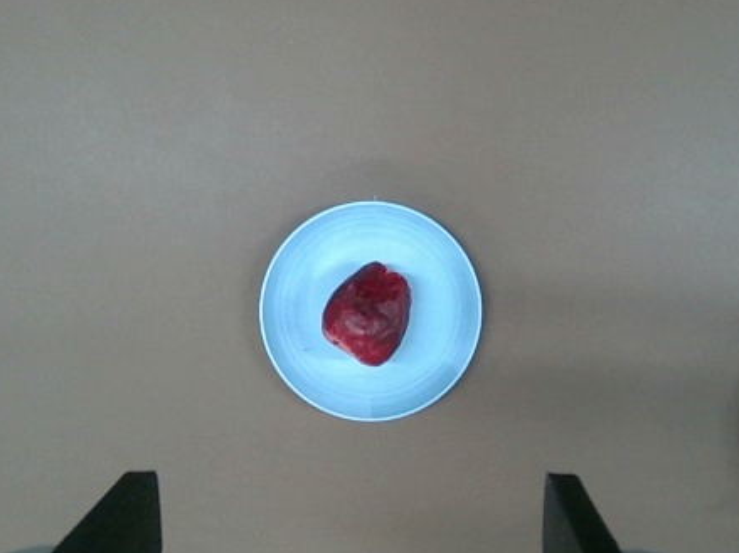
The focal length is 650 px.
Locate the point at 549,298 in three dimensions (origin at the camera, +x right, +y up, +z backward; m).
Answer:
(0.169, -0.020, -0.607)

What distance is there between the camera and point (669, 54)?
0.586 metres

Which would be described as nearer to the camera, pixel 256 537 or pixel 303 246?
pixel 303 246

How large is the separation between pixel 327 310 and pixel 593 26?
35.7 cm

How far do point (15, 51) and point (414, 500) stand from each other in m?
0.560

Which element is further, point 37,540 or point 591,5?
point 37,540

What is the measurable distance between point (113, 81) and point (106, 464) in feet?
1.184

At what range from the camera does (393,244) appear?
59.7 cm

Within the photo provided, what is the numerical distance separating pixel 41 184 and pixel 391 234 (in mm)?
328

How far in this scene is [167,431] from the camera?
0.628 meters

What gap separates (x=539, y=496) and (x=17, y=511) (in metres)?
0.502

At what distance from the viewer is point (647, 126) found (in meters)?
0.592

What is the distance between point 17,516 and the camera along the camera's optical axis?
0.639 m

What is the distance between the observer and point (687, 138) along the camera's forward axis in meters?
0.592

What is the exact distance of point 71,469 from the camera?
63.4cm

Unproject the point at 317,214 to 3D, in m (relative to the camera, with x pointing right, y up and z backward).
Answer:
(-0.048, 0.058, -0.607)

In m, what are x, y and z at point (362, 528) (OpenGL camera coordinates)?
(-0.006, -0.243, -0.631)

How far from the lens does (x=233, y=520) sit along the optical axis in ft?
2.078

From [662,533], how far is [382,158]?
451 mm

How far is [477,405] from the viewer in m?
0.618
